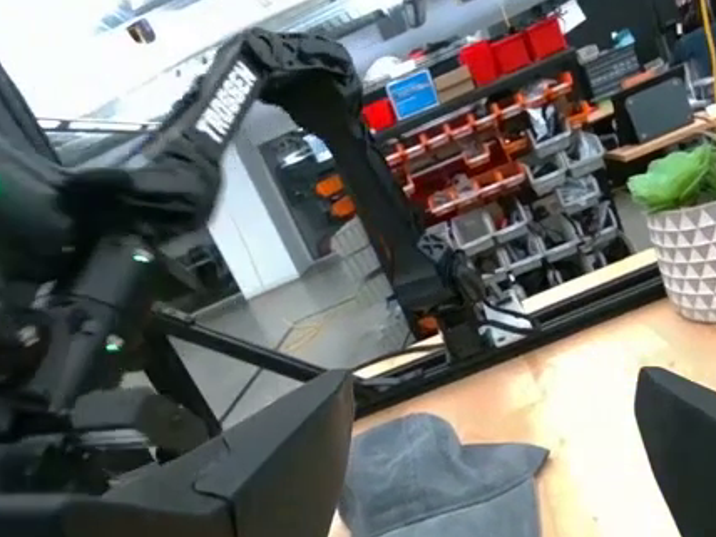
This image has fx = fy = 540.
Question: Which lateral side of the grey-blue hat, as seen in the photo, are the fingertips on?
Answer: Right

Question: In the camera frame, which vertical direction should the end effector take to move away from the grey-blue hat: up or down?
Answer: Up

